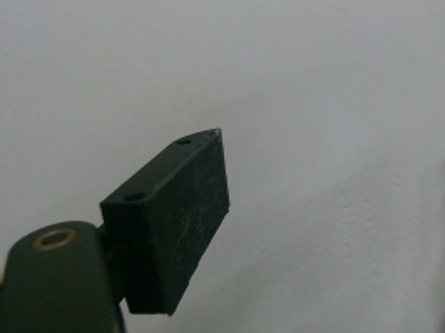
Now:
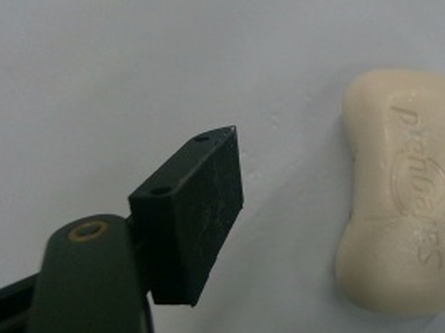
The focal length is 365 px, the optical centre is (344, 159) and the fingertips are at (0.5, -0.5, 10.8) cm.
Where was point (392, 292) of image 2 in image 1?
out of view
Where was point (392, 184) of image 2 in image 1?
out of view
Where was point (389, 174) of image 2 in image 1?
out of view
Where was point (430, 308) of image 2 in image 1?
out of view
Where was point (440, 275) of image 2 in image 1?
out of view
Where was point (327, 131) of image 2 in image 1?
[441, 199]
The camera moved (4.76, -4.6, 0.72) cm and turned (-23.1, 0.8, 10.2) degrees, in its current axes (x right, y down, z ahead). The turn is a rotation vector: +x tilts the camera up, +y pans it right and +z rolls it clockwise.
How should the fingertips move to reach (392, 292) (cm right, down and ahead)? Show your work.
Match in image 1: out of view, so can't triangulate
Estimated depth ≈ 12.5 cm
Right of the camera = (x - centre x) * depth / focal length = (392 - 344) * 12.5 / 365 = 1.6 cm
Down from the camera = (y - centre y) * depth / focal length = (292 - 159) * 12.5 / 365 = 4.6 cm
Offset = (right, down, depth) - fingertips = (1.6, 4.6, 12.5) - (0.5, -0.5, 10.8) = (1.1, 5.1, 1.7) cm
Would closing now pinch that exact spot? no
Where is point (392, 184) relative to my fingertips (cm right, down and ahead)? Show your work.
Match in image 1: out of view, so can't triangulate
Estimated depth ≈ 12.8 cm
Right of the camera = (x - centre x) * depth / focal length = (392 - 344) * 12.8 / 365 = 1.7 cm
Down from the camera = (y - centre y) * depth / focal length = (184 - 159) * 12.8 / 365 = 0.9 cm
Offset = (right, down, depth) - fingertips = (1.7, 0.9, 12.8) - (0.5, -0.5, 10.8) = (1.2, 1.4, 2.0) cm
Would closing now pinch that exact spot? no
